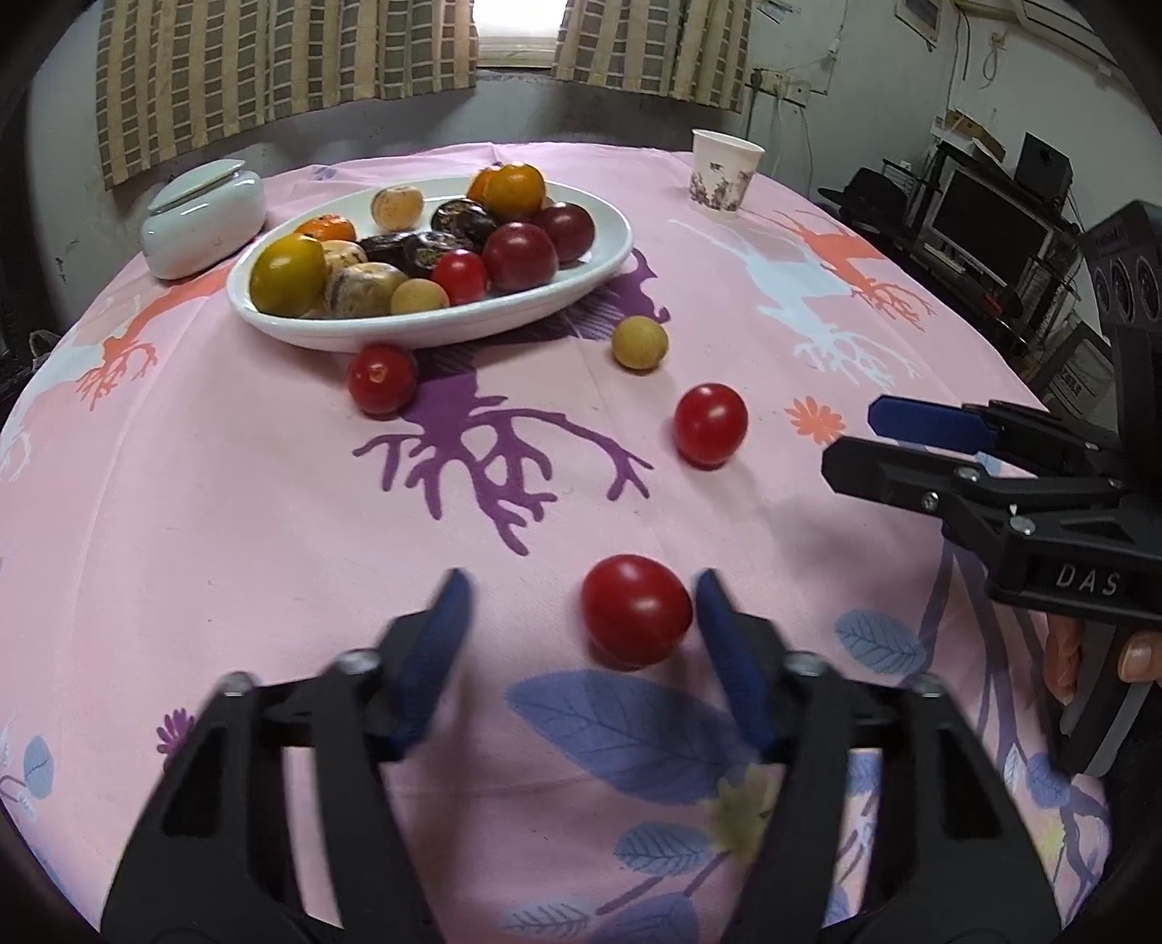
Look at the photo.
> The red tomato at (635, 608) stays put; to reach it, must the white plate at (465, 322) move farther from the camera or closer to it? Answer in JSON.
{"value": "closer"}
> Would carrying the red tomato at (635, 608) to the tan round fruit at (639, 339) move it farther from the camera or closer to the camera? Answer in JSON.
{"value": "farther"}
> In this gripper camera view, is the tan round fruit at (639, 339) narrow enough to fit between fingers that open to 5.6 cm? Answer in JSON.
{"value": true}
